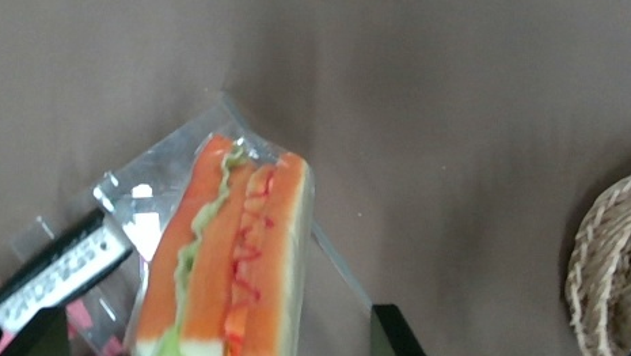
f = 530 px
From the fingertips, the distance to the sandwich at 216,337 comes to 0.010 m.
